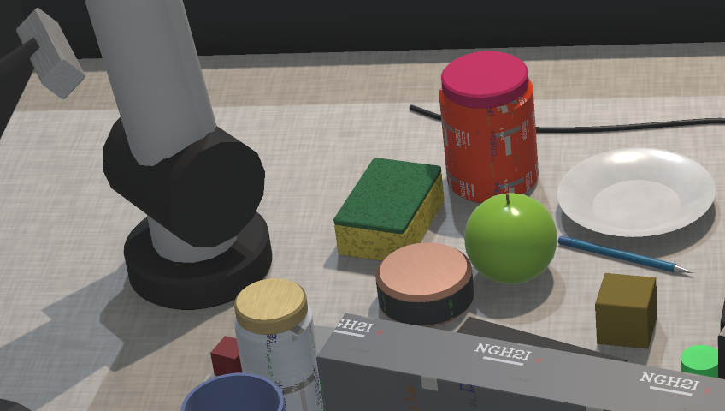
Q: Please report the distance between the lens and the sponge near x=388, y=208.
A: 1.88 m.
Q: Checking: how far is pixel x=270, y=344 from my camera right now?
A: 1.62 m.
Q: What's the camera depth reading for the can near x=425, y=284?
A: 1.79 m.
